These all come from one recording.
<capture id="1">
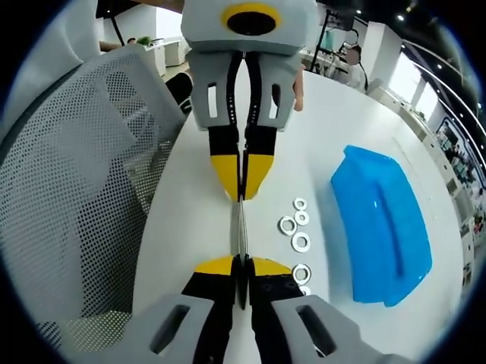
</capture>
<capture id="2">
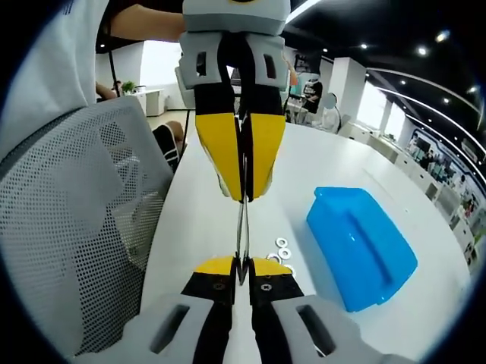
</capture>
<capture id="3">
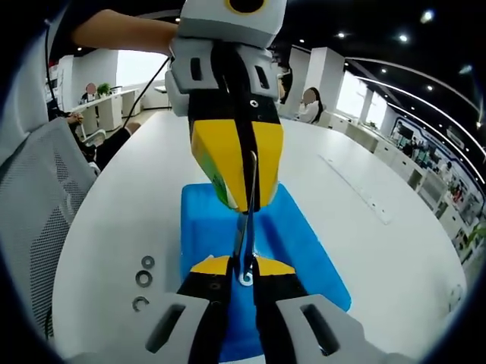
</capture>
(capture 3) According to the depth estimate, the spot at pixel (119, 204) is 184 mm from the camera.
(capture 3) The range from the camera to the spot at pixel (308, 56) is 3214 mm.
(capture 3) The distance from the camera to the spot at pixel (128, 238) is 149 mm.
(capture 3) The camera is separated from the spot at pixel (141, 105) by 3330 mm.
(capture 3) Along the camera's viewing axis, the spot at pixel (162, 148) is 335 mm out.
